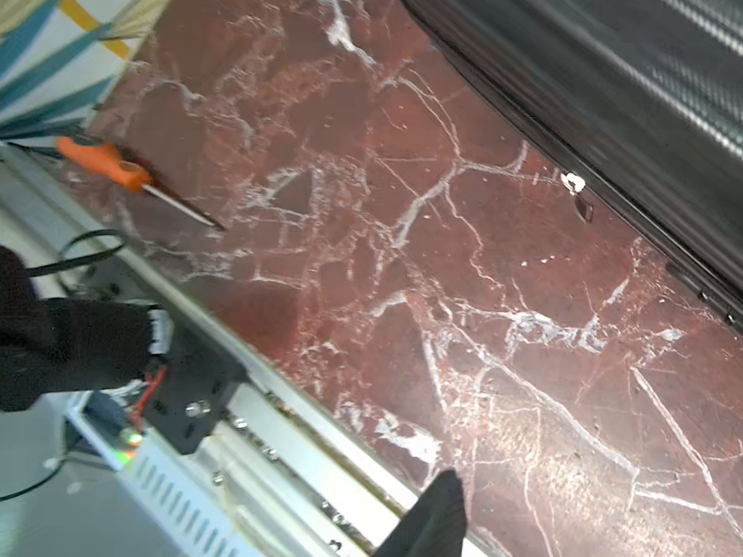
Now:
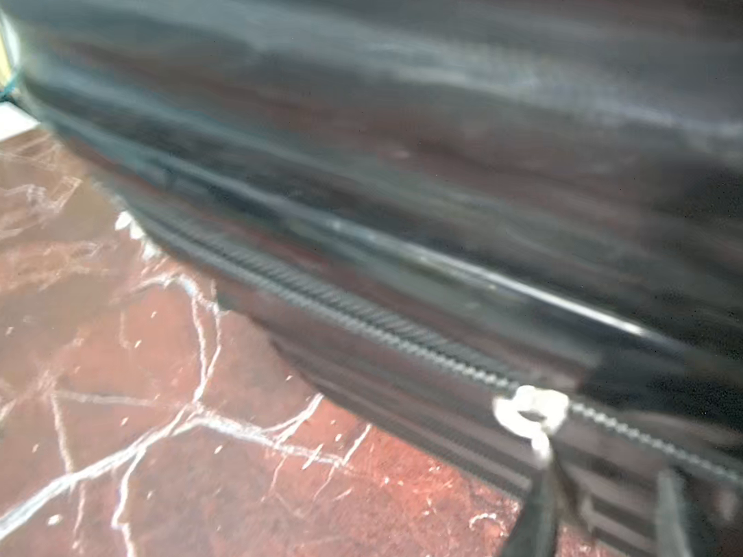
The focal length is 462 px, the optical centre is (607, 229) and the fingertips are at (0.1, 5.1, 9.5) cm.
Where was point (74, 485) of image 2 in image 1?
[425, 201]
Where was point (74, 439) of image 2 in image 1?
[408, 181]
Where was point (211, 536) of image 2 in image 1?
[503, 217]
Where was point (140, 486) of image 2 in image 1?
[457, 200]
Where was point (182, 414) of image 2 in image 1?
[455, 163]
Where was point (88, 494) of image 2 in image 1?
[434, 205]
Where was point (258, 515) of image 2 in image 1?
[521, 207]
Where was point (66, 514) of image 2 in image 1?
[430, 214]
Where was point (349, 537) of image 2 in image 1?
[569, 213]
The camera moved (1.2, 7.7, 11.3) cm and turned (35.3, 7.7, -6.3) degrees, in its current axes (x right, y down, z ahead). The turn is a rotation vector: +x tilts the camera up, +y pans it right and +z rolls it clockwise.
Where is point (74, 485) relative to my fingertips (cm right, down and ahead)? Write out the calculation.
Match in image 1: (425, 201)
Lens distortion: small
Without the rotation = (425, 201) rotated by (-35.3, -7.7, 6.3) degrees = (296, 494)
Disparity in x = 296 - 74 = 222 px
Pixels from centre = 296 - 607 = -311 px
Depth = (focal length * move right - pixels from centre * move ahead) / disparity = (462 * 1.2 - (-311) * 11.3) / 222 = (554.4 - (-3514.3)) / 222 = 4068.7 / 222 = 18.3 cm
Right of the camera ≈ -21.2 cm
Down from the camera ≈ 9.5 cm
Offset = (right, down, depth) - fingertips = (-21.2, 9.5, 18.3) - (0.1, 5.1, 9.5) = (-21.3, 4.4, 8.8) cm
Between the fingers? no
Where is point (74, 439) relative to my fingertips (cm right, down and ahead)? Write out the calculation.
Match in image 1: (408, 181)
Lens distortion: small
Without the rotation = (408, 181) rotated by (-35.3, -7.7, 6.3) degrees = (286, 464)
Disparity in x = 286 - 74 = 212 px
Pixels from centre = 286 - 607 = -321 px
Depth = (focal length * move right - pixels from centre * move ahead) / disparity = (462 * 1.2 - (-321) * 11.3) / 212 = (554.4 - (-3627.3)) / 212 = 4181.7 / 212 = 19.7 cm
Right of the camera ≈ -22.8 cm
Down from the camera ≈ 8.4 cm
Offset = (right, down, depth) - fingertips = (-22.8, 8.4, 19.7) - (0.1, 5.1, 9.5) = (-22.9, 3.3, 10.2) cm
Between the fingers? no
